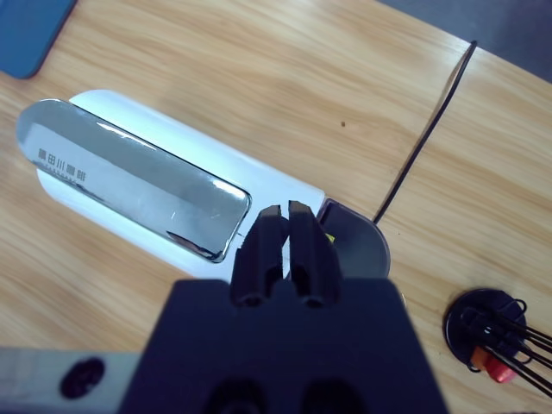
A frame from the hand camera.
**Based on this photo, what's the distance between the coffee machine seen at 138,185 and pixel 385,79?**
366 mm

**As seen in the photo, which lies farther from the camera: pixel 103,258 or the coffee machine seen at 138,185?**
pixel 103,258

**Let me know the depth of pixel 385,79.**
371 mm

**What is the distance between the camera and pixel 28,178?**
413 mm

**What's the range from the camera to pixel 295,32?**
385 mm

